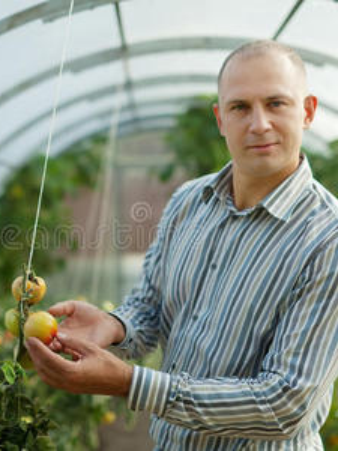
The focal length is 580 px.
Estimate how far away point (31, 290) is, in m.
1.52
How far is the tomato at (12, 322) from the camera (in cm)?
149.0
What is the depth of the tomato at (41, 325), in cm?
137.0
